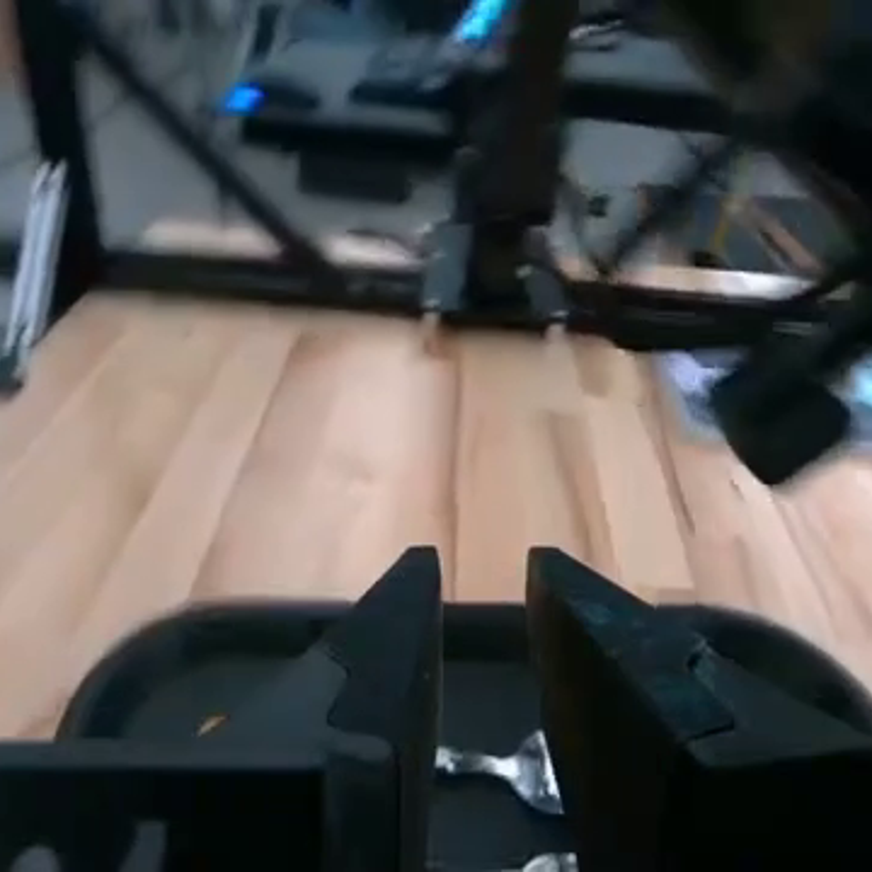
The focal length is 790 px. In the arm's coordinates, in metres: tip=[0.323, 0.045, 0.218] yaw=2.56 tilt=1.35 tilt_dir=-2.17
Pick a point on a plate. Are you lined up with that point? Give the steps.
Plate: pixel (134, 674)
Going straight down, the gripper lands: below the image
Offset right in the image: about -0.114 m
Offset up in the image: about 0.149 m
Image right, in the arm's axes = (cos(yaw), sin(yaw)) = (cos(2.56), sin(2.56)) = (-0.836, 0.549)
Image up, in the arm's axes = (-sin(yaw), cos(yaw)) = (-0.549, -0.836)
Move = offset right * image right + offset up * image up = -0.114 * (-0.836, 0.549) + 0.149 * (-0.549, -0.836) = (0.014, -0.187) m
New position = tip + move = (0.323, 0.045) + (0.014, -0.187) = (0.337, -0.142) m
Distance to move = sqrt(0.014^2 + (-0.187)^2) = 0.188 m
Lined up (within 0.02 m)? 0.188 >= 0.02, so no
